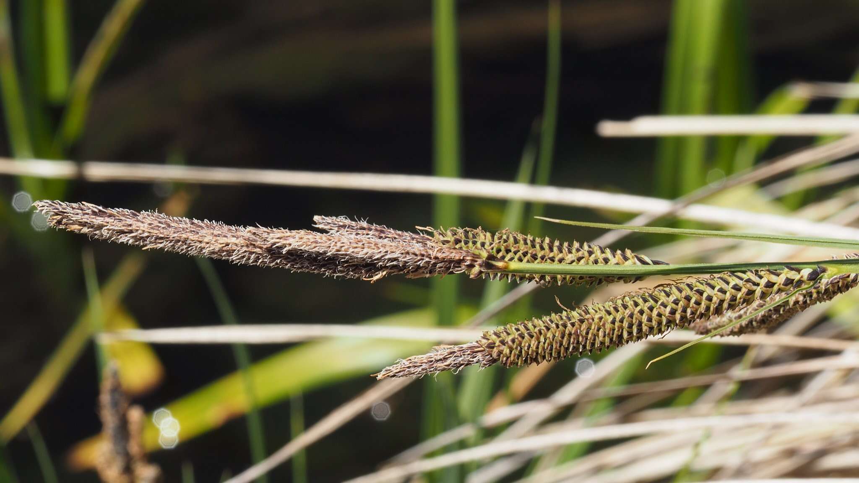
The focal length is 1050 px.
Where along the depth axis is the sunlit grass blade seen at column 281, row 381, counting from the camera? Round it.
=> Close to 6 in.
